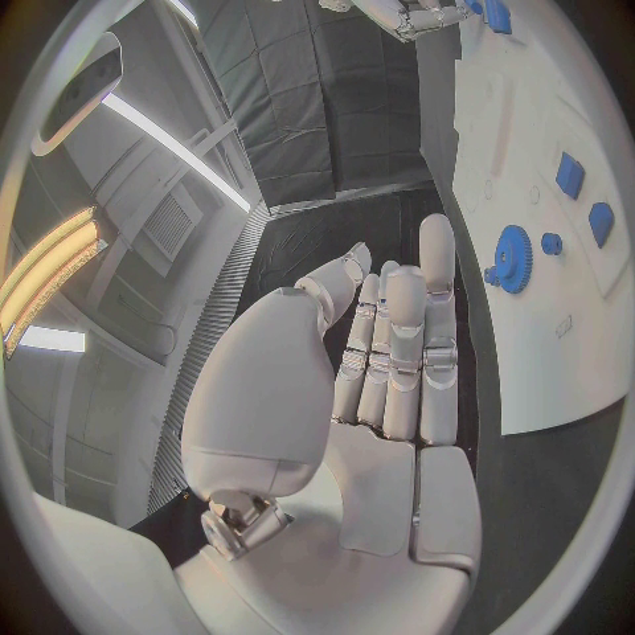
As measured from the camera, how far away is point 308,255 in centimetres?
112.8

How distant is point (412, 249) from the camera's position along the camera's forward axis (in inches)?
33.53

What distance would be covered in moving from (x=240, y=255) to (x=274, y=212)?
46.4 centimetres

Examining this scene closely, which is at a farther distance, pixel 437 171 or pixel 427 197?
pixel 427 197

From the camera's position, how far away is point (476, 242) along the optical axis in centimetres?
22.9

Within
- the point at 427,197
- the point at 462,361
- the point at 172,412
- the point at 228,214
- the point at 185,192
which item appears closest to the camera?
the point at 462,361

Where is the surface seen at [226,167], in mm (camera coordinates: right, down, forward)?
(-1413, -1837, 2123)

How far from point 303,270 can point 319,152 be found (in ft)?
2.05

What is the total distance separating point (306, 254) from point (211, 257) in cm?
126.0

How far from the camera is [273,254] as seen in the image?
1.29 meters

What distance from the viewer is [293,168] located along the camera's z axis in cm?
106.4

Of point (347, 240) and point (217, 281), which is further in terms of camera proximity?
point (217, 281)

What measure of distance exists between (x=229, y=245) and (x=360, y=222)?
1.40 meters

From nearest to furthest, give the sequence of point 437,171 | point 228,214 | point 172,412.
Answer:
point 437,171 → point 172,412 → point 228,214

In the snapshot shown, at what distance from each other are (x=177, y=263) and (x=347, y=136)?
1.97m

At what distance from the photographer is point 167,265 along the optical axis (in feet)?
4.91

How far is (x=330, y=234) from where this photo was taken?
3.701ft

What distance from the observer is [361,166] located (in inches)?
39.53

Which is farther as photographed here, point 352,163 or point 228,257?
point 228,257

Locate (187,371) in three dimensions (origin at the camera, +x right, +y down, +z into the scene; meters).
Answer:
(-1.132, 0.352, 1.252)

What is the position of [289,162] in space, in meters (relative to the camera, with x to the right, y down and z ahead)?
(-0.212, -0.850, 1.025)

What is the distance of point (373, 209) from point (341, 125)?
475 millimetres

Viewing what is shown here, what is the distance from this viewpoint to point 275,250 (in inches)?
51.10
